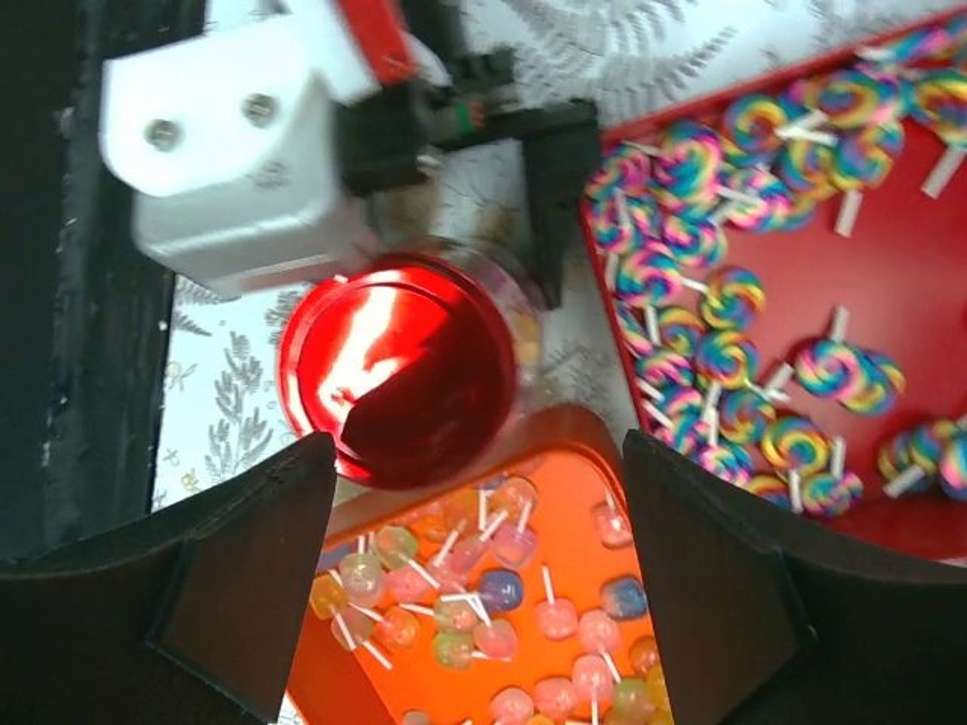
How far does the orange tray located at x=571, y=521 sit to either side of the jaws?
right by 4.4 cm
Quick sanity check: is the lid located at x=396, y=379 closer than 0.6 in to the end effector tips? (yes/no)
no
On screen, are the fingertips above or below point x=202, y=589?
above
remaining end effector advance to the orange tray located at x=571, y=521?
4.9 cm
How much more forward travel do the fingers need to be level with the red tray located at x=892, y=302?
9.9 cm
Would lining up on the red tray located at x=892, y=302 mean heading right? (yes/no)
yes
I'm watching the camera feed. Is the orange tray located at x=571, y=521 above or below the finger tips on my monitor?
below
